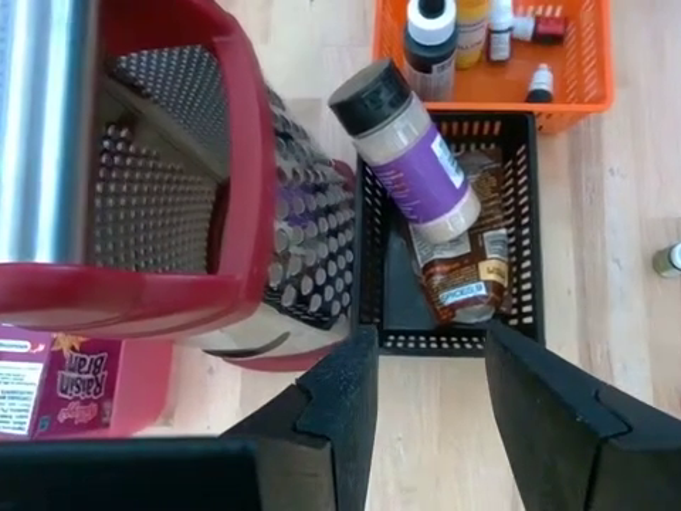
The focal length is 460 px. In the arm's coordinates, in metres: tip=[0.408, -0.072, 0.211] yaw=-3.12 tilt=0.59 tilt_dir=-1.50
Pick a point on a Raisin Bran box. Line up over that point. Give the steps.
Raisin Bran box: at (44, 383)
Where the gripper would land: (415, 362)
Gap right in the image ≈ -0.206 m
Gap up in the image ≈ -0.013 m
Image right, in the arm's axes = (cos(yaw), sin(yaw)) = (cos(-3.12), sin(-3.12)) = (-1.000, -0.022)
Image up, in the arm's axes = (-sin(yaw), cos(yaw)) = (0.022, -1.000)
Move = gap right × image right + gap up × image up = -0.206 × (-1.000, -0.022) + (-0.013) × (0.022, -1.000) = (0.206, 0.018) m
Goal = tip + move = (0.408, -0.072) + (0.206, 0.018) = (0.614, -0.054) m
Distance to move = √(0.206² + 0.018²) = 0.207 m
Lined up before the move (within 0.02 m)? 0.207 ≥ 0.02, so no
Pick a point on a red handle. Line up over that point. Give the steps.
Red handle: at (253, 156)
Where the gripper would land: (415, 362)
Gap right in the image ≈ -0.054 m
Gap up in the image ≈ 0.060 m
Image right, in the arm's axes = (cos(yaw), sin(yaw)) = (cos(-3.12), sin(-3.12)) = (-1.000, -0.022)
Image up, in the arm's axes = (-sin(yaw), cos(yaw)) = (0.022, -1.000)
Move = gap right × image right + gap up × image up = -0.054 × (-1.000, -0.022) + 0.060 × (0.022, -1.000) = (0.055, -0.059) m
Goal = tip + move = (0.408, -0.072) + (0.055, -0.059) = (0.463, -0.131) m
Distance to move = √(0.055² + (-0.059)²) = 0.081 m
Lined up before the move (within 0.02 m)? 0.081 ≥ 0.02, so no
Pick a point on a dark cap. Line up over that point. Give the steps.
Dark cap: at (371, 97)
Where the gripper would land: (415, 362)
Gap right in the image ≈ -0.023 m
Gap up in the image ≈ 0.136 m
Image right, in the arm's axes = (cos(yaw), sin(yaw)) = (cos(-3.12), sin(-3.12)) = (-1.000, -0.022)
Image up, in the arm's axes = (-sin(yaw), cos(yaw)) = (0.022, -1.000)
Move = gap right × image right + gap up × image up = -0.023 × (-1.000, -0.022) + 0.136 × (0.022, -1.000) = (0.026, -0.135) m
Goal = tip + move = (0.408, -0.072) + (0.026, -0.135) = (0.434, -0.207) m
Distance to move = √(0.026² + (-0.135)²) = 0.137 m
Lined up before the move (within 0.02 m)? 0.137 ≥ 0.02, so no
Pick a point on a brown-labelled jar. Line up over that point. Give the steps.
Brown-labelled jar: at (461, 263)
Where the gripper would land: (415, 362)
Gap right in the image ≈ 0.031 m
Gap up in the image ≈ 0.062 m
Image right, in the arm's axes = (cos(yaw), sin(yaw)) = (cos(-3.12), sin(-3.12)) = (-1.000, -0.022)
Image up, in the arm's axes = (-sin(yaw), cos(yaw)) = (0.022, -1.000)
Move = gap right × image right + gap up × image up = 0.031 × (-1.000, -0.022) + 0.062 × (0.022, -1.000) = (-0.030, -0.063) m
Goal = tip + move = (0.408, -0.072) + (-0.030, -0.063) = (0.378, -0.135) m
Distance to move = √((-0.030)² + (-0.063)²) = 0.070 m
Lined up before the move (within 0.02 m)? 0.070 ≥ 0.02, so no
